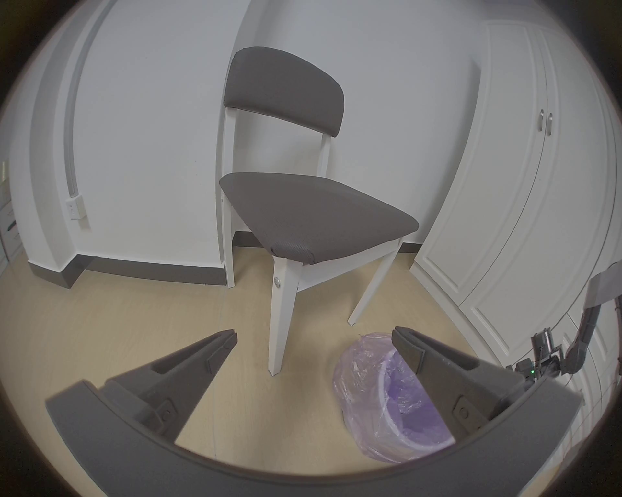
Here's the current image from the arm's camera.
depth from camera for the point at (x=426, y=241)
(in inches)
Roughly 34 in.

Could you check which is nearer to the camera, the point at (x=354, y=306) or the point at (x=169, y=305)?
The point at (x=169, y=305), it seems.

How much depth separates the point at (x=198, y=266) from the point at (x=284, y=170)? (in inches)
Something like 6 in.

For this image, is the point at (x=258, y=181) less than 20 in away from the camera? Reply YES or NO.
YES.

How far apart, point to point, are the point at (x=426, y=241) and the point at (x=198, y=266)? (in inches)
Roughly 45 in.

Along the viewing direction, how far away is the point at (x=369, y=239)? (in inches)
Roughly 9 in from the viewpoint.

